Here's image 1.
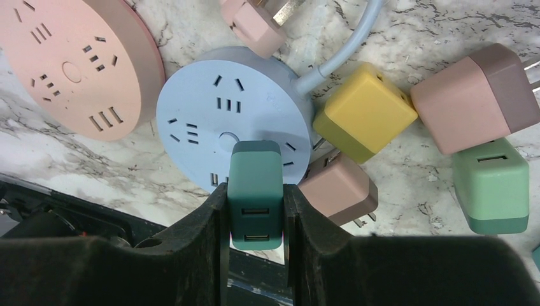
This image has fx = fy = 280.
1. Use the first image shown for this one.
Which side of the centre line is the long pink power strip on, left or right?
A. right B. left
B.
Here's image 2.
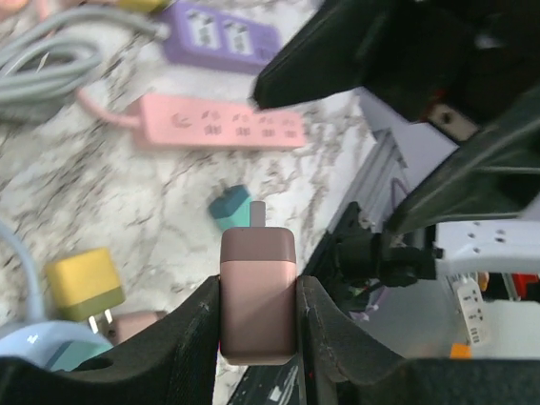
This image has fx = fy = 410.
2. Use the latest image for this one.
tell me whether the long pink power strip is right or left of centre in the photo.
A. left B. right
A.
